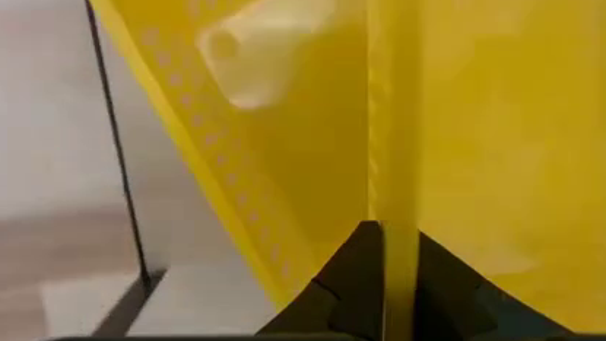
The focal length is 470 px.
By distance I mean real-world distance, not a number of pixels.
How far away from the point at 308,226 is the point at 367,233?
0.128 meters

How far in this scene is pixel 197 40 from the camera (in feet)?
0.650

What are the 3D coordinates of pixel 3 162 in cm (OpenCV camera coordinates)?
(-14.1, -0.4, 23.4)

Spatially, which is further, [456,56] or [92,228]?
[92,228]

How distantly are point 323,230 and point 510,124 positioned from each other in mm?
96

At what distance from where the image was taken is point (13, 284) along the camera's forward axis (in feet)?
0.790

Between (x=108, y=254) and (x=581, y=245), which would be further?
(x=108, y=254)

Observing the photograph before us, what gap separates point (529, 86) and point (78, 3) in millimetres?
205

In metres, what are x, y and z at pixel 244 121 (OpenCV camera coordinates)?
(-0.025, -0.021, 0.210)

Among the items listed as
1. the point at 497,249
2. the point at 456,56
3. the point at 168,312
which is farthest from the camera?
the point at 168,312

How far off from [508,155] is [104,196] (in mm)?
189

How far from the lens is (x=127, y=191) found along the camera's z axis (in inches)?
8.50

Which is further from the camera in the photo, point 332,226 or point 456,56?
point 332,226

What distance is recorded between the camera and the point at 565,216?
0.655 feet

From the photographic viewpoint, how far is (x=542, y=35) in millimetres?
178

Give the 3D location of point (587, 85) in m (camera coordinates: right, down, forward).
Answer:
(0.117, -0.035, 0.185)

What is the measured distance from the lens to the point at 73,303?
0.244 meters

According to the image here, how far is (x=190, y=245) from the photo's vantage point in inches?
9.19

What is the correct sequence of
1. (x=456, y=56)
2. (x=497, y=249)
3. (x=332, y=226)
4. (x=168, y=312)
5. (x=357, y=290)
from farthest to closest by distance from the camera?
(x=168, y=312)
(x=332, y=226)
(x=497, y=249)
(x=456, y=56)
(x=357, y=290)

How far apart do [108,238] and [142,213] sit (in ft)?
0.120

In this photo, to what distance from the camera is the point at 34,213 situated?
0.237 m

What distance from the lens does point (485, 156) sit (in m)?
0.187

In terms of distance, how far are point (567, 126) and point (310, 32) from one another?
0.379ft
